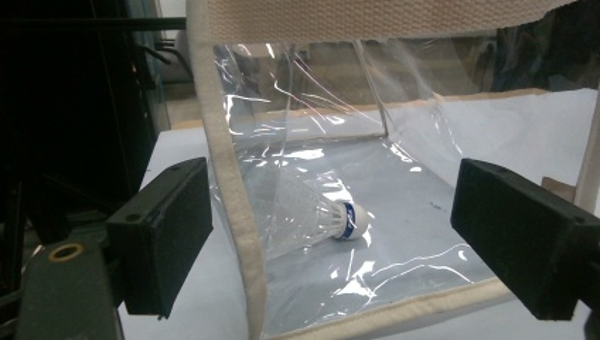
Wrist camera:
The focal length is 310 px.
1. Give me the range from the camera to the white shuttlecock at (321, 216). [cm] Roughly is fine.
Roughly 25 cm
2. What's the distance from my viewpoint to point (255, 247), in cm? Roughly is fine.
Roughly 14 cm
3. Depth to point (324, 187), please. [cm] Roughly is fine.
Roughly 29 cm
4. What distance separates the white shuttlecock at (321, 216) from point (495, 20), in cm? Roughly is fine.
Roughly 17 cm
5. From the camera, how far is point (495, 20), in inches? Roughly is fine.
Roughly 5 in
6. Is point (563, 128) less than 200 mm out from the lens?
No
